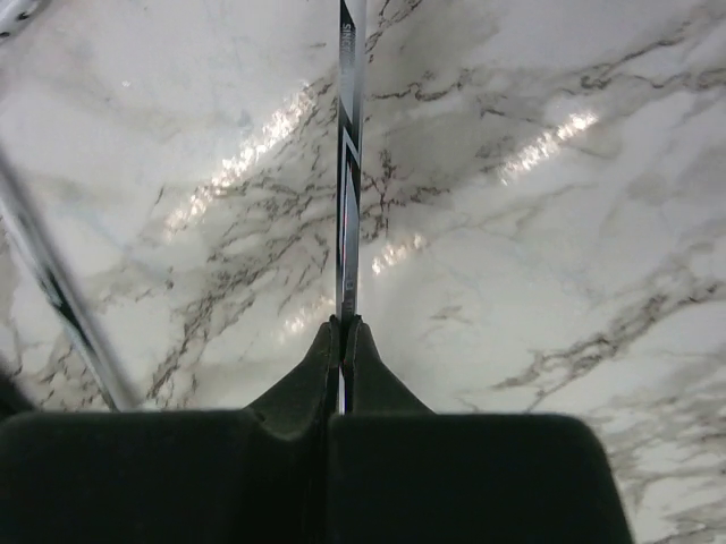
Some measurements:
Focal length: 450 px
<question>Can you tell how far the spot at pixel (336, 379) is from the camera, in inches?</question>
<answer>3.8 inches.</answer>
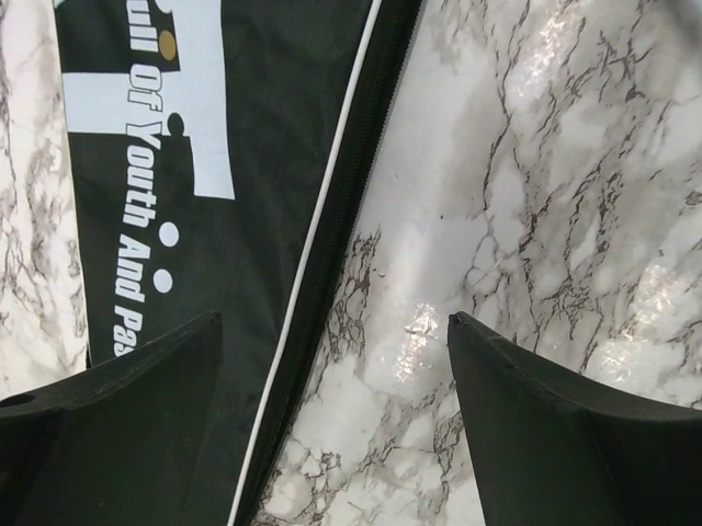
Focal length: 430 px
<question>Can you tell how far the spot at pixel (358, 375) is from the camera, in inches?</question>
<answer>8.4 inches.</answer>
